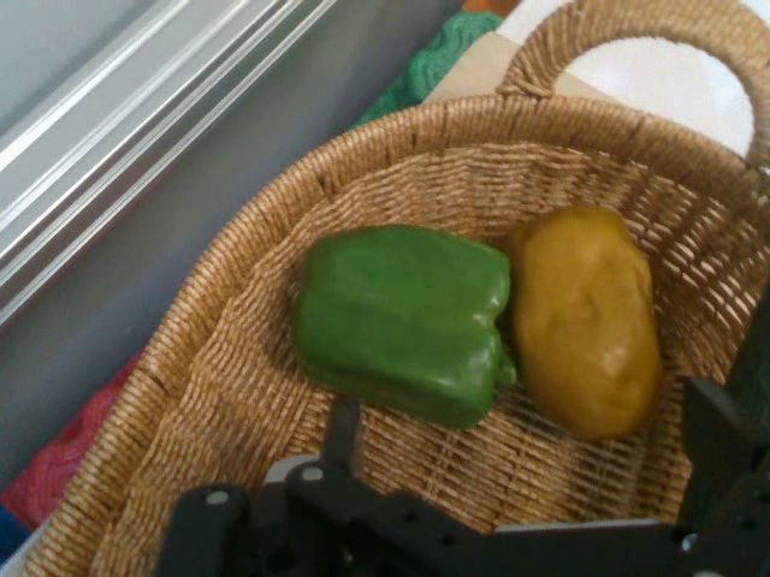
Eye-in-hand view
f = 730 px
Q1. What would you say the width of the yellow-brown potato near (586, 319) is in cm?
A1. Close to 5.2 centimeters.

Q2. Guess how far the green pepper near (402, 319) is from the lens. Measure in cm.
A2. Its depth is about 25.4 centimeters.

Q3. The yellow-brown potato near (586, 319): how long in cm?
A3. Probably 9.1 centimeters.

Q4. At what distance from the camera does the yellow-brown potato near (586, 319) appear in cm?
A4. The camera is 26.6 centimeters from the yellow-brown potato near (586, 319).

